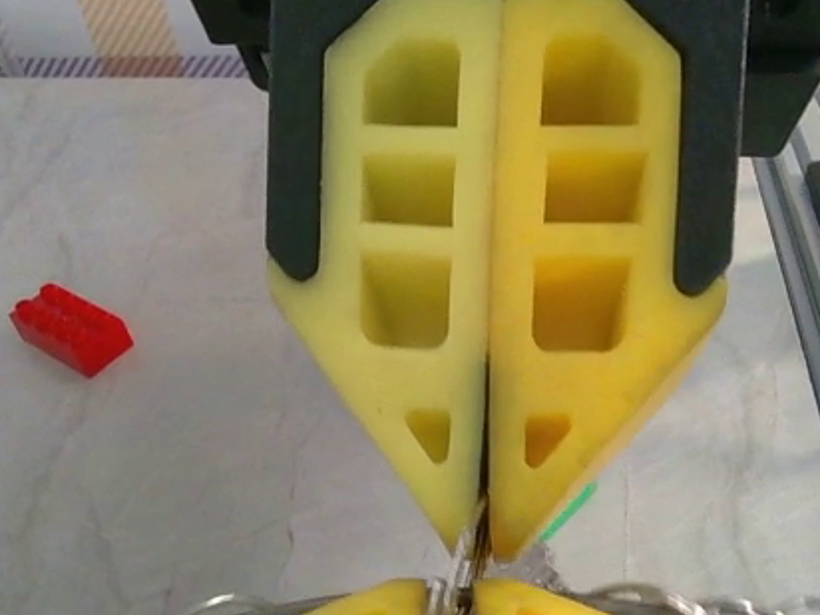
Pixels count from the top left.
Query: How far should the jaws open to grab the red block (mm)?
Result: ~35 mm
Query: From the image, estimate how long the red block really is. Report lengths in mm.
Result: ~64 mm
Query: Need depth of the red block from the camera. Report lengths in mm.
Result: ~417 mm
